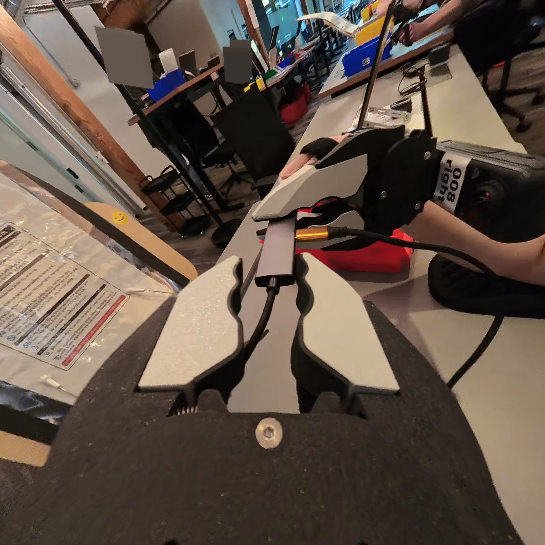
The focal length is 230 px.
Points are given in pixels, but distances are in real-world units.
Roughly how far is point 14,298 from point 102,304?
0.308 feet

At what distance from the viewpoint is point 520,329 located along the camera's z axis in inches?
11.89

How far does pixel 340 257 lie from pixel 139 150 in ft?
18.199

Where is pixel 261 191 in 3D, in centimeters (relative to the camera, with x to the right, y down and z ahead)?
(-7.2, -50.8, 143.7)

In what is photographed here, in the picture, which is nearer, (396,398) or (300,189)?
(396,398)

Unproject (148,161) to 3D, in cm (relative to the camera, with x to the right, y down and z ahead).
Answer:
(-254.8, -228.4, 471.2)

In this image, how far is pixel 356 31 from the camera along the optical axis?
5.383ft

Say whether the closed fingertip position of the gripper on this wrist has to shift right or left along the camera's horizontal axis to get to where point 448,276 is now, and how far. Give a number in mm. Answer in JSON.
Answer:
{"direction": "right", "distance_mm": 287}

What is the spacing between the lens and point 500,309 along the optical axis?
12.40 inches

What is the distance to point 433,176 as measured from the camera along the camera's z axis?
188 mm

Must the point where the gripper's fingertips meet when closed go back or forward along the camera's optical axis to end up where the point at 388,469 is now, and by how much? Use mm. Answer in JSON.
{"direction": "back", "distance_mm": 100}

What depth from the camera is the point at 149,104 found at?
2095 millimetres

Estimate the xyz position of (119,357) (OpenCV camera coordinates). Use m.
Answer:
(-0.046, 0.026, 0.069)

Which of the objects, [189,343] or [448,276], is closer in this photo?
[189,343]

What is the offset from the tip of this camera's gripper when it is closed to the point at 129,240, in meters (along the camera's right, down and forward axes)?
(-0.253, -0.048, 0.263)

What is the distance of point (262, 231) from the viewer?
0.176 meters

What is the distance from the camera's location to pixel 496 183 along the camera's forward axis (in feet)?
0.430

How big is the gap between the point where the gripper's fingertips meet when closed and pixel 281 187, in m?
0.057

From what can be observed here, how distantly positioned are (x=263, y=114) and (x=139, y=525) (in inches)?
68.89

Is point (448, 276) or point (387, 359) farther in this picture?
point (448, 276)

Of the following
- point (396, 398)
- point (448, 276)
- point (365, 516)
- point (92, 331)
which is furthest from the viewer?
point (448, 276)

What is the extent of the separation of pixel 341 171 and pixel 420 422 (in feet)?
0.507

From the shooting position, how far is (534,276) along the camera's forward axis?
0.969 feet

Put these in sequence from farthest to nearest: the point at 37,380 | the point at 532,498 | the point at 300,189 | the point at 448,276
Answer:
the point at 448,276 → the point at 37,380 → the point at 532,498 → the point at 300,189

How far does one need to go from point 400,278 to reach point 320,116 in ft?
4.651

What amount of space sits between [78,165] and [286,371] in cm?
435.4

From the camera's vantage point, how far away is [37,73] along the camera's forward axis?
1.985 m
